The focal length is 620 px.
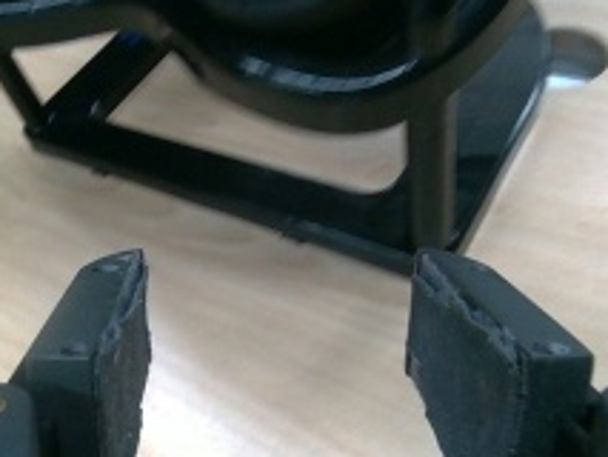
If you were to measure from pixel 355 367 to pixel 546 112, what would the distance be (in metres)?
0.161

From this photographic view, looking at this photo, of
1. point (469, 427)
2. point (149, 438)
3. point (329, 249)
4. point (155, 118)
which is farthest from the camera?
point (155, 118)

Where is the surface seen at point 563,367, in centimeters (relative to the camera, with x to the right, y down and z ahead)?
(2.9, 1.6, 7.3)

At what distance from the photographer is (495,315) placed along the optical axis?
0.082 metres

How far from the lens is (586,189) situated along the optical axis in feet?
0.922

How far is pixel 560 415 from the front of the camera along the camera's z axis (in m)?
0.075

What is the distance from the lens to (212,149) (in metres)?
0.323

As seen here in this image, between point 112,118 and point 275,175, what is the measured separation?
134mm

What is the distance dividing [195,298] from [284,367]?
0.183ft

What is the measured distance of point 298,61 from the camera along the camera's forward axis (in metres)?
0.197

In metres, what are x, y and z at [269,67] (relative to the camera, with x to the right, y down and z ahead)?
(-0.011, -0.050, 0.198)

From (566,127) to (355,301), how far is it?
13.3 cm

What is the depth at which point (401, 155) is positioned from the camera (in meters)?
0.312

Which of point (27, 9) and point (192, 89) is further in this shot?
point (192, 89)

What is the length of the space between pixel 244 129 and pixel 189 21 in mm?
129

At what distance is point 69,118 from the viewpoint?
36.4 cm

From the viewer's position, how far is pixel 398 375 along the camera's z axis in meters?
0.239

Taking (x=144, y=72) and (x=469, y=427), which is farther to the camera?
(x=144, y=72)

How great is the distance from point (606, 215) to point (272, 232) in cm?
14.1

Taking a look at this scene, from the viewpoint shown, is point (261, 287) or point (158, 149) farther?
point (158, 149)

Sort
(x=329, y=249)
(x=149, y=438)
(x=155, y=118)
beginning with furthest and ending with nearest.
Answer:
(x=155, y=118), (x=329, y=249), (x=149, y=438)

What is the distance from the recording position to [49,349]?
0.069 metres

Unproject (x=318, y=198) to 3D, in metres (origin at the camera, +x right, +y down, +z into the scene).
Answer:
(0.006, -0.013, 0.288)
